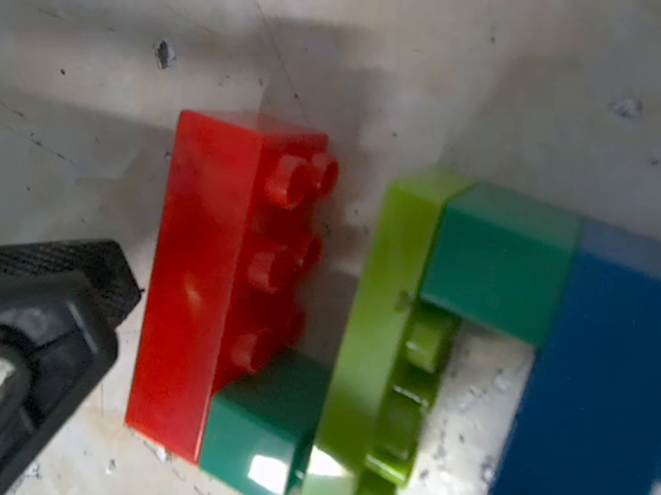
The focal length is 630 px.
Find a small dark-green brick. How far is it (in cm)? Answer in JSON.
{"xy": [259, 423], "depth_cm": 11.6}
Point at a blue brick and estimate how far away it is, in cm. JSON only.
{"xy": [589, 413], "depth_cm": 8.8}
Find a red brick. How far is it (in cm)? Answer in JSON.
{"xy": [202, 267], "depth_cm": 12.0}
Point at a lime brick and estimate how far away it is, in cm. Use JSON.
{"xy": [372, 342], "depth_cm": 10.4}
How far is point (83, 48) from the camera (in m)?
0.171
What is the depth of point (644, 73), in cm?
11.1
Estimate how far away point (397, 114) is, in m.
0.131
